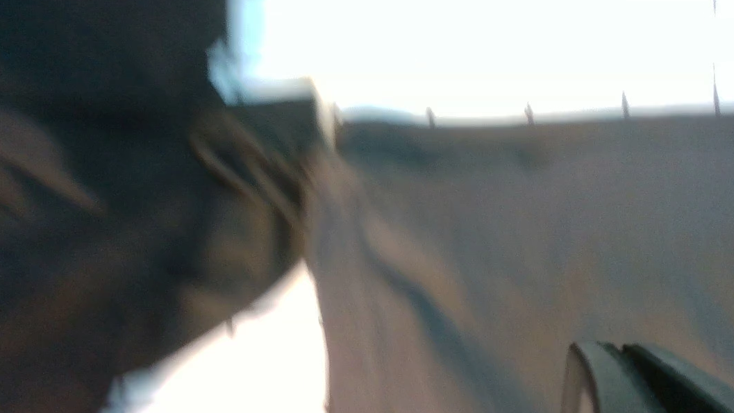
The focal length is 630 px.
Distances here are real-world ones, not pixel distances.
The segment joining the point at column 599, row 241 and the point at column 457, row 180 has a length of 7 cm.
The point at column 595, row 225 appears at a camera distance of 27 cm.
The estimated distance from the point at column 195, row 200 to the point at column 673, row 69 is 21 cm.
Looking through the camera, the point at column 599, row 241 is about 27 cm away.
